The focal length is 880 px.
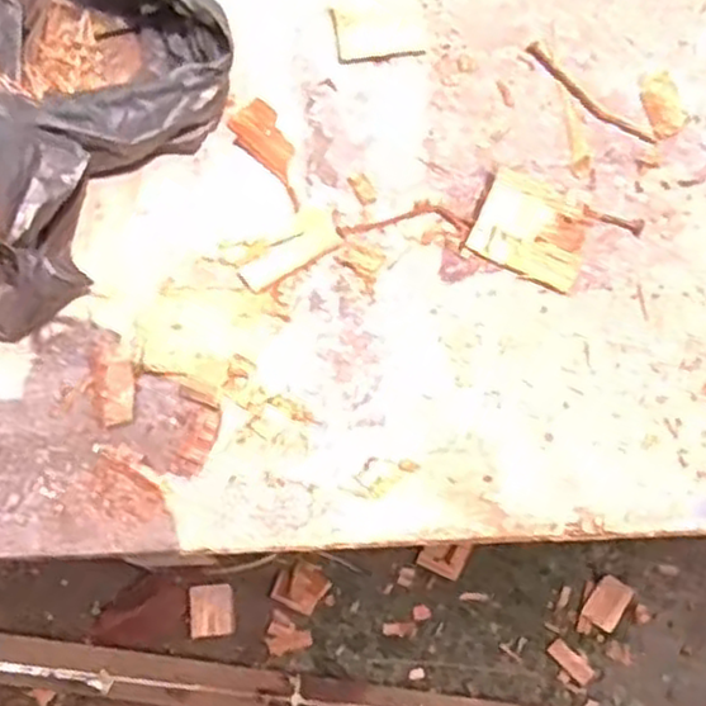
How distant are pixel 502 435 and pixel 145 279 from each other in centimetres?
22.9

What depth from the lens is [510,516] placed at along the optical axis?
0.459 metres

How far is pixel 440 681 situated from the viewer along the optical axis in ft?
3.590

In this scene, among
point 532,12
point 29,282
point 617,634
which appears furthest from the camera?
point 617,634

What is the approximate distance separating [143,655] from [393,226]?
0.833 m

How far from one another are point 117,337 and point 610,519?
0.959 feet

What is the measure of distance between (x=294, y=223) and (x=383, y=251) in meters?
0.056

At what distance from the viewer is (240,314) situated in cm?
50.7

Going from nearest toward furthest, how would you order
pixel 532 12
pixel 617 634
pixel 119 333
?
pixel 119 333 < pixel 532 12 < pixel 617 634

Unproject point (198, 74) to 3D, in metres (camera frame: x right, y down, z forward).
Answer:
(-0.087, -0.157, 0.513)

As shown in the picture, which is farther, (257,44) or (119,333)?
(257,44)

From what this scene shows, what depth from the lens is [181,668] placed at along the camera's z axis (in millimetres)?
1130

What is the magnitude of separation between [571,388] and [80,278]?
10.86 inches

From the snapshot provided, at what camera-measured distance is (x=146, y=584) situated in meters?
1.176

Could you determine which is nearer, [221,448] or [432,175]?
[221,448]

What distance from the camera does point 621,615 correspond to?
1114mm

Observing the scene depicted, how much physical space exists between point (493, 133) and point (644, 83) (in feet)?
0.327

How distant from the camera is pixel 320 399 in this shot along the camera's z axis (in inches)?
19.34

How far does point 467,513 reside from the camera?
462 millimetres

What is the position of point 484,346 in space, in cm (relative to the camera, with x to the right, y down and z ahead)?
(7.5, -0.3, 49.7)

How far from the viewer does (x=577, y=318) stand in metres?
0.500

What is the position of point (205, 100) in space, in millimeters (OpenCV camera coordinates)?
(-84, -143, 517)

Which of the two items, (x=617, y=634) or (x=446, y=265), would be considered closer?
(x=446, y=265)
